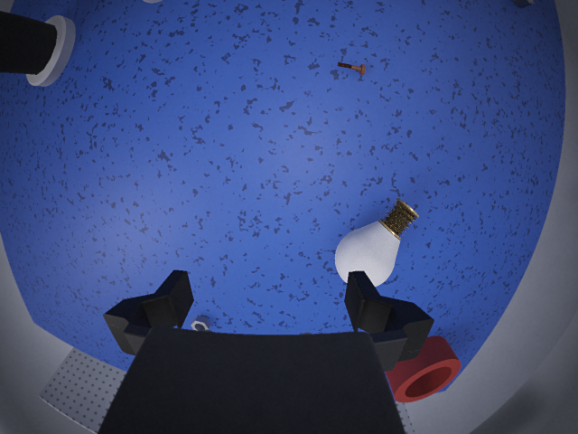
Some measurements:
Query: Please report the distance between the lens and the bolt at (353,67).
Result: 6.6 inches.
Query: Depth to the bulb at (374,245), please.
Result: 7.0 inches.
Query: What distance is the nut at (202,321) from the camera at?
Result: 9.7 inches.
Query: Depth check: is the spot at (54,245) in front of the spot at (424,63) from the camera's point of view? (yes/no)
Result: No.
Query: distance from camera to the spot at (136,14)?
Result: 5.7 inches.
Query: i need the depth for the spot at (219,131)
Result: 7.5 inches.
Query: Along the viewing direction, how far away is the spot at (196,292)?
Result: 9.5 inches.
Query: Find the distance between the spot at (245,278) and the camera.
Result: 9.3 inches.
